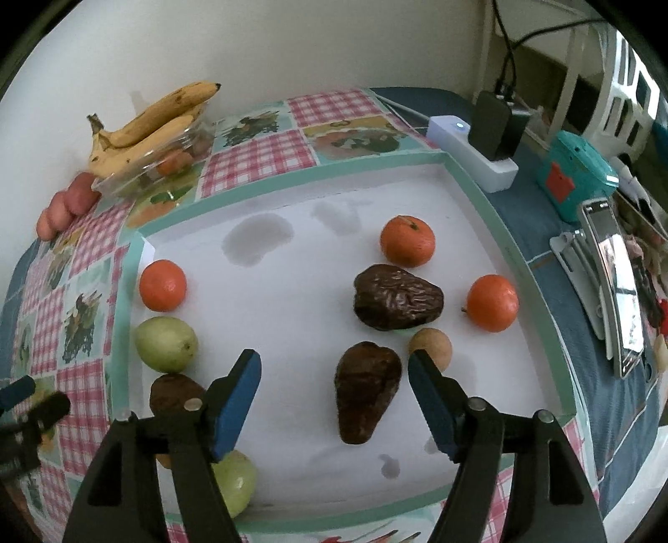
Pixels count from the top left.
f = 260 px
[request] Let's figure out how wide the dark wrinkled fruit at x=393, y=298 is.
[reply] 3.4 cm
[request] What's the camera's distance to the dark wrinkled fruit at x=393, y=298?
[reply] 13.2 cm
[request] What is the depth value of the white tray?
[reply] 16.7 cm
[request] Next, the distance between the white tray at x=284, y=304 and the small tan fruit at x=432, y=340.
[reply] 9.6 cm
